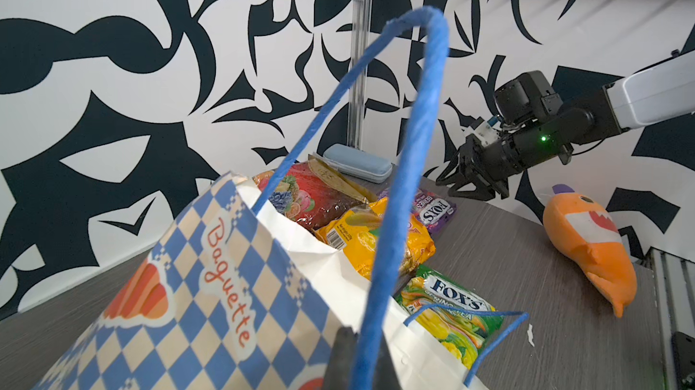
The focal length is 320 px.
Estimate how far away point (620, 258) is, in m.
0.508
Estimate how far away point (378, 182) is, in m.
0.760
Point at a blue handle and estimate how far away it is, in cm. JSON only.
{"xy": [381, 292], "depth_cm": 6.9}
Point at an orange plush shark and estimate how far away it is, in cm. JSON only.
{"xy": [579, 227], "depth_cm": 54.5}
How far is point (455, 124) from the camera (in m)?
0.790
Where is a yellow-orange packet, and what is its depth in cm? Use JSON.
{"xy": [353, 232], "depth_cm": 51.7}
